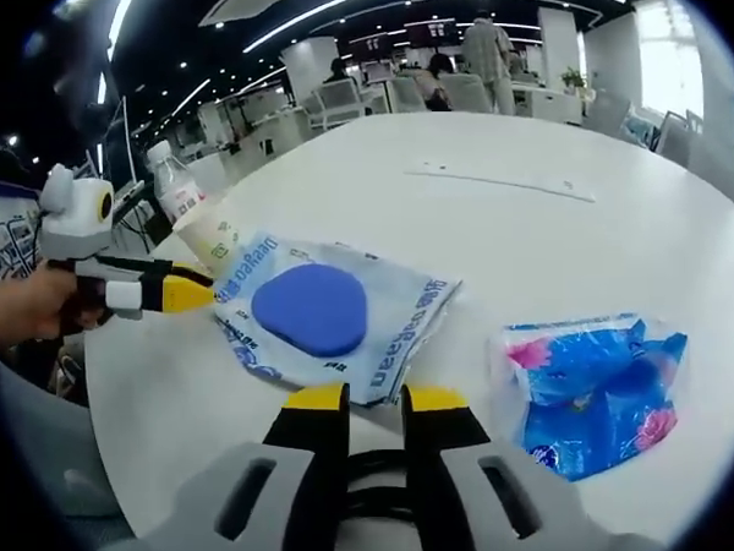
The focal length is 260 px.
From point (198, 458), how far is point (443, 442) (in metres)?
0.176

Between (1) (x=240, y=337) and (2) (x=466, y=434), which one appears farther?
(1) (x=240, y=337)

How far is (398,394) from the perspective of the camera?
0.127 m

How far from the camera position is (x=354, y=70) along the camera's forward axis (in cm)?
275.5

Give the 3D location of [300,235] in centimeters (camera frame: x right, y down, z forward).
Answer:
(-8.0, -4.8, 30.1)

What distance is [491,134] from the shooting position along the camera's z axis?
48.0 cm

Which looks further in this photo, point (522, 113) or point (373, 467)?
point (522, 113)

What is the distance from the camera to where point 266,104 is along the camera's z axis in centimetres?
439.4

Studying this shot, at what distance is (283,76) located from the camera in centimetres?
404.1

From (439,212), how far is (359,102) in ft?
8.787

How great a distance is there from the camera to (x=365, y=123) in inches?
30.89

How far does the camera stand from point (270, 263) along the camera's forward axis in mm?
247

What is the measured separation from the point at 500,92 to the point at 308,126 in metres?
2.894

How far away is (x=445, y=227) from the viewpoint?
0.831ft

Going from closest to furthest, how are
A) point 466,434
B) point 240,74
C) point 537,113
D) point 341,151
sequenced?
point 466,434, point 341,151, point 537,113, point 240,74

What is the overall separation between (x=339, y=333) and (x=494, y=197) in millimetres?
244

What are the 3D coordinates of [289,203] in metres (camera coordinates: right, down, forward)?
(-0.122, -0.112, 0.382)

